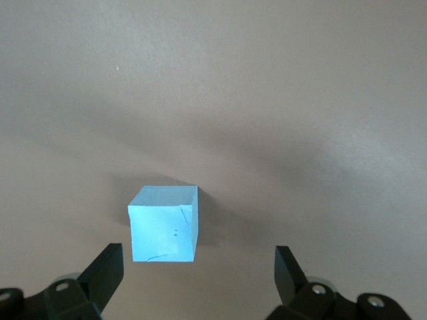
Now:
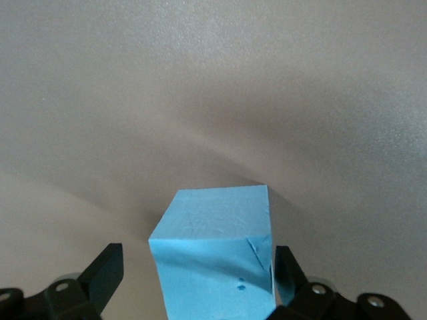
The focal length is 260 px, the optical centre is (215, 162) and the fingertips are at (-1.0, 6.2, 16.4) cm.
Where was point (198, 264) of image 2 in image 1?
[153, 220]
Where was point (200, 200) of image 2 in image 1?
[157, 190]
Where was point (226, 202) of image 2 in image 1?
[172, 192]
